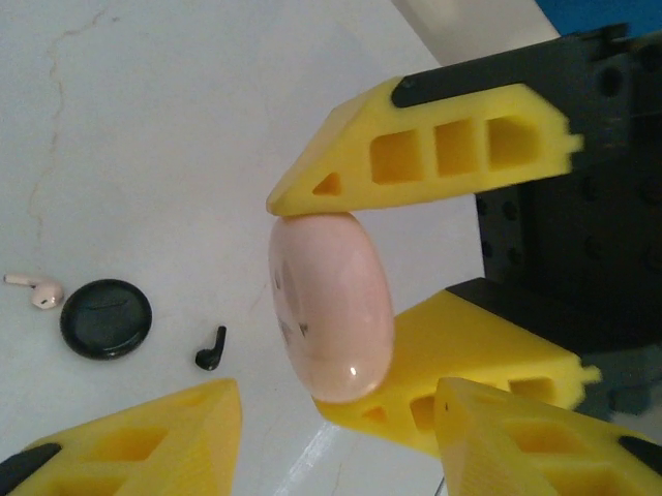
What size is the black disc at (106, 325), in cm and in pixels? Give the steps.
Actual size: about 4.8 cm
Endpoints: (106, 279), (106, 360)
Apparent size = 360 - 279 = 81 px
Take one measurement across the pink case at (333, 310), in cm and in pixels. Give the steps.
Actual size: about 4.1 cm
Endpoints: (318, 214), (349, 401)
Apparent size = sqrt((349 - 318)^2 + (401 - 214)^2) = 190 px
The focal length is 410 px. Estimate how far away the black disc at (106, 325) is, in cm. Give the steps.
Depth = focal length * actual size / apparent size = 410 * 4.8 / 81 = 24.3 cm
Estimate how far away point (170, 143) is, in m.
0.324
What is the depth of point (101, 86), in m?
0.310
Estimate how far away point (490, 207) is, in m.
0.142
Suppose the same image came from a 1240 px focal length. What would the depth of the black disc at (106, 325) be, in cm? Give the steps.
Depth = focal length * actual size / apparent size = 1240 * 4.8 / 81 = 73.5 cm
